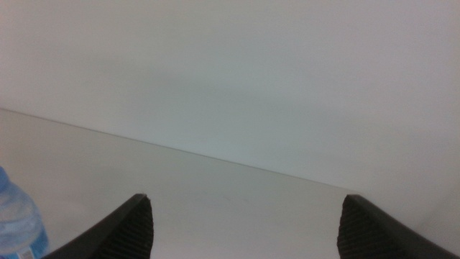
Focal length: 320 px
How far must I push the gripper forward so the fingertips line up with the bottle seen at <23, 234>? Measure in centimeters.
That'd be 20.3 centimeters.

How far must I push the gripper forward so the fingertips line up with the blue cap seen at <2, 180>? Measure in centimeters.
That'd be 18.8 centimeters.

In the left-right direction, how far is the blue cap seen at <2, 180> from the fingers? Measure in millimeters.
For the blue cap seen at <2, 180>: 236 millimeters left.

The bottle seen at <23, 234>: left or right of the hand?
Should be left.

